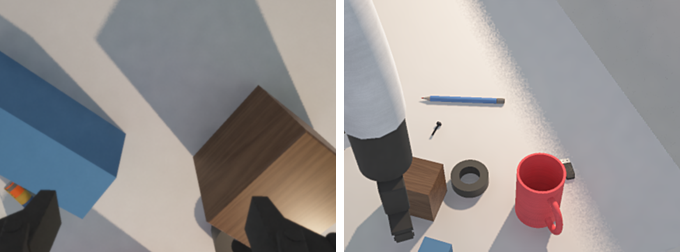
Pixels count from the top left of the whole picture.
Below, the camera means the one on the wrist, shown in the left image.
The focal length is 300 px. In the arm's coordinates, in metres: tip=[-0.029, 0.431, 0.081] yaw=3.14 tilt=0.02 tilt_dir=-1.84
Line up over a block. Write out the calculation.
Block: pixel (275, 170)
Where the gripper would land: (155, 105)
Offset right in the image ~ 0.057 m
Offset up in the image ~ -0.005 m
Image right, in the arm's axes = (cos(yaw), sin(yaw)) = (cos(3.14), sin(3.14)) = (-1.000, 0.002)
Image up, in the arm's axes = (-sin(yaw), cos(yaw)) = (-0.002, -1.000)
Move = offset right * image right + offset up * image up = 0.057 * (-1.000, 0.002) + (-0.005) * (-0.002, -1.000) = (-0.057, 0.005) m
Goal = tip + move = (-0.029, 0.431) + (-0.057, 0.005) = (-0.086, 0.436) m
Length of the move = sqrt((-0.057)**2 + 0.005**2) = 0.057 m
Lined up already (within 0.02 m)? 0.057 >= 0.02, so no
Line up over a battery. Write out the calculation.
Battery: pixel (18, 193)
Where the gripper would land: (155, 105)
Offset right in the image ~ -0.104 m
Offset up in the image ~ -0.071 m
Image right, in the arm's axes = (cos(yaw), sin(yaw)) = (cos(3.14), sin(3.14)) = (-1.000, 0.002)
Image up, in the arm's axes = (-sin(yaw), cos(yaw)) = (-0.002, -1.000)
Move = offset right * image right + offset up * image up = -0.104 * (-1.000, 0.002) + (-0.071) * (-0.002, -1.000) = (0.104, 0.071) m
Goal = tip + move = (-0.029, 0.431) + (0.104, 0.071) = (0.075, 0.502) m
Length of the move = sqrt(0.104**2 + 0.071**2) = 0.126 m
Lined up already (within 0.02 m)? 0.126 >= 0.02, so no
